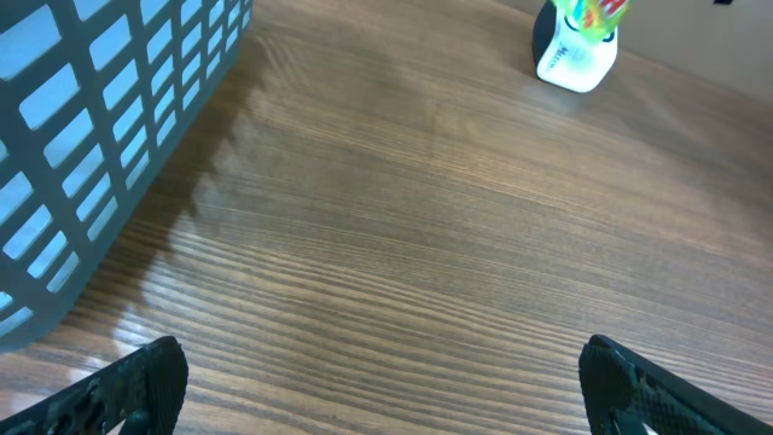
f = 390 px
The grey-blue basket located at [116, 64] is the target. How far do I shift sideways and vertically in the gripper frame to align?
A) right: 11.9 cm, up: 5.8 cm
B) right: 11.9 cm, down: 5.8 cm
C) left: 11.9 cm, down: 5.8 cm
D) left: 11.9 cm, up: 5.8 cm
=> D) left: 11.9 cm, up: 5.8 cm
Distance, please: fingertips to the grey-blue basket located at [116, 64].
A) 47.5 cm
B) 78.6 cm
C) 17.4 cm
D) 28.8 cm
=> C) 17.4 cm
